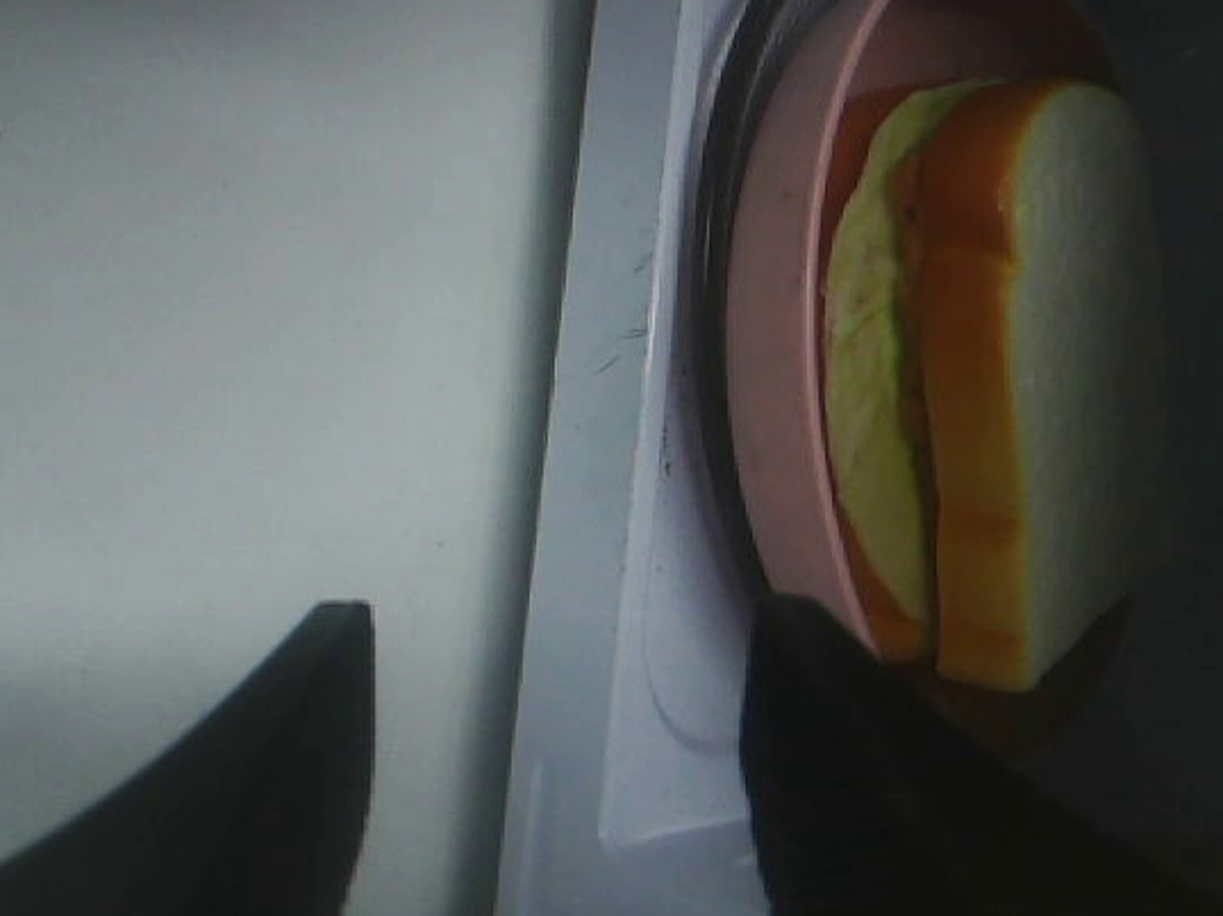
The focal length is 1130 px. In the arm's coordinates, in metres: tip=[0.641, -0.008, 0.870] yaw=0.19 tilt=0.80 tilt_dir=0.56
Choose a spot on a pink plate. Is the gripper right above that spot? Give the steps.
Pink plate: pixel (967, 7)
Spot straight below the gripper: (62, 499)
Offset right in the image ≈ 0.212 m
Offset up in the image ≈ 0.114 m
Image right, in the arm's axes = (cos(yaw), sin(yaw)) = (cos(0.19), sin(0.19)) = (0.982, 0.189)
Image up, in the arm's axes = (-sin(yaw), cos(yaw)) = (-0.189, 0.982)
Move = offset right · image right + offset up · image up = 0.212 · (0.982, 0.189) + 0.114 · (-0.189, 0.982) = (0.187, 0.152) m
Target = tip + move = (0.641, -0.008) + (0.187, 0.152) = (0.828, 0.144) m
Distance to move = √(0.187² + 0.152²) = 0.241 m
Lined up (within 0.02 m)? 0.241 ≥ 0.02, so no
